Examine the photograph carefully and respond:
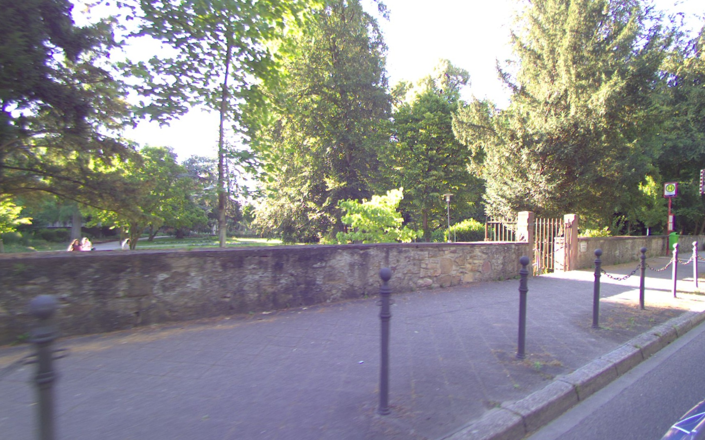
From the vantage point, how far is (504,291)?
7.59 metres

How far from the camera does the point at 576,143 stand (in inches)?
502

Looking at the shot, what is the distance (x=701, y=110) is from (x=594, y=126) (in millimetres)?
21911

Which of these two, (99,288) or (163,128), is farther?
(163,128)

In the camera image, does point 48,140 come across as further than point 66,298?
Yes

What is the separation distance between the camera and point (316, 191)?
30124 mm

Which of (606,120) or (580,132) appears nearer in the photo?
(606,120)

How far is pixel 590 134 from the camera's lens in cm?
1224

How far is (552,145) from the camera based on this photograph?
12.7m

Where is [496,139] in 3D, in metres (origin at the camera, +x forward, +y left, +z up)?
(14.80, -5.27, 2.84)

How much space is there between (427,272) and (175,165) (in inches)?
1424

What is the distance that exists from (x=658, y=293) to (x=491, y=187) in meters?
7.04

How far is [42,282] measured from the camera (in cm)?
428

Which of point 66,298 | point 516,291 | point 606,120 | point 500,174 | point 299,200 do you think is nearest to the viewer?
point 66,298

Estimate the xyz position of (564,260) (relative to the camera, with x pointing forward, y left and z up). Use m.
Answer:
(12.20, -6.45, -1.18)

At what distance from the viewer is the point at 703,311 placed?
6.57m

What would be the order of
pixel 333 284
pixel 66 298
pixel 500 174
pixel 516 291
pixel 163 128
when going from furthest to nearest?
pixel 500 174, pixel 516 291, pixel 163 128, pixel 333 284, pixel 66 298

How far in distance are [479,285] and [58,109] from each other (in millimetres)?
10375

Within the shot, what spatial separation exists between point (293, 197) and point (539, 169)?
19.2 meters

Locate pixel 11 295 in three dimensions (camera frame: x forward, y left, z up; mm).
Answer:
(4124, 3413, -728)

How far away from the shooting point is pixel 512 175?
1412cm

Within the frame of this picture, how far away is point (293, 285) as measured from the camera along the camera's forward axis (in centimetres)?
614

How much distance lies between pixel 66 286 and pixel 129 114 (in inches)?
137
